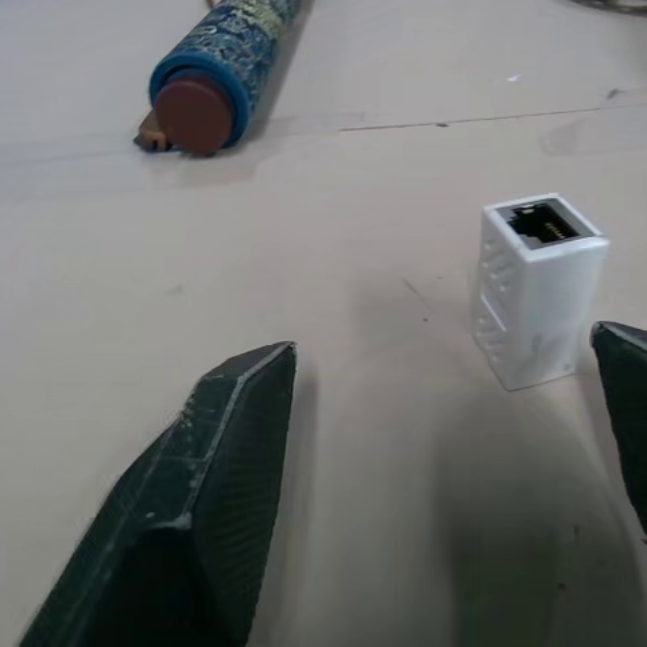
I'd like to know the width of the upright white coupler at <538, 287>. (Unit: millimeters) 23 millimeters
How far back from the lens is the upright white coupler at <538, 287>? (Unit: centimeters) 9.6 centimeters
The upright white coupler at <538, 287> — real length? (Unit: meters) 0.039 meters
